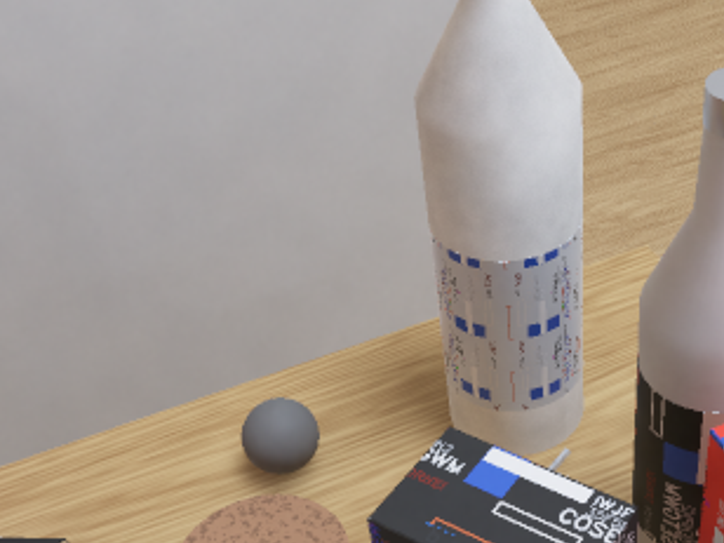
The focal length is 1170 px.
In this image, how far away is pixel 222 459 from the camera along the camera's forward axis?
75.9 cm

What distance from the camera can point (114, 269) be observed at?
1.14 m

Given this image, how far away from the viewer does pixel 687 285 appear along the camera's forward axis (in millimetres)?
509

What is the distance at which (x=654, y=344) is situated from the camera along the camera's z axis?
531mm

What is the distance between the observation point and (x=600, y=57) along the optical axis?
7.680ft

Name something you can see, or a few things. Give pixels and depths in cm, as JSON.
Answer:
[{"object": "coaster", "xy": [269, 541], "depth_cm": 69.5}]
